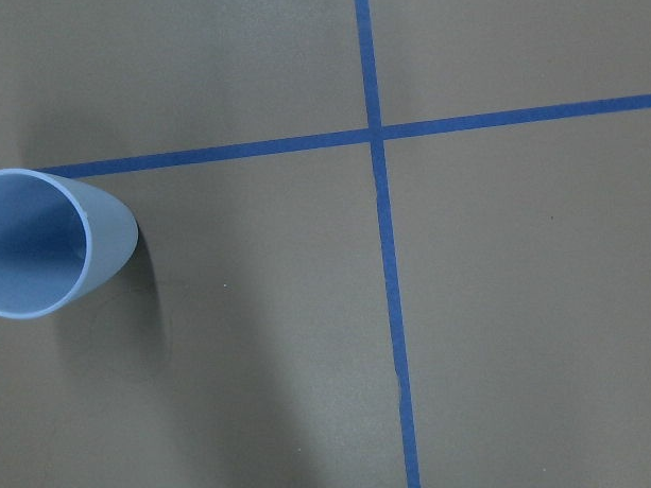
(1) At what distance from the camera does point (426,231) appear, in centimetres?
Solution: 36.9 centimetres.
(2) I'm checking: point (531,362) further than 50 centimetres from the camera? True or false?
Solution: False.
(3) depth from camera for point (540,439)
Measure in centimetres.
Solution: 38.8 centimetres.
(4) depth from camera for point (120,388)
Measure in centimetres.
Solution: 37.6 centimetres.
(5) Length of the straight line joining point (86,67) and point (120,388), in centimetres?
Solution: 24.0 centimetres.
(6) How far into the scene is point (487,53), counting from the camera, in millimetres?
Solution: 357 millimetres.
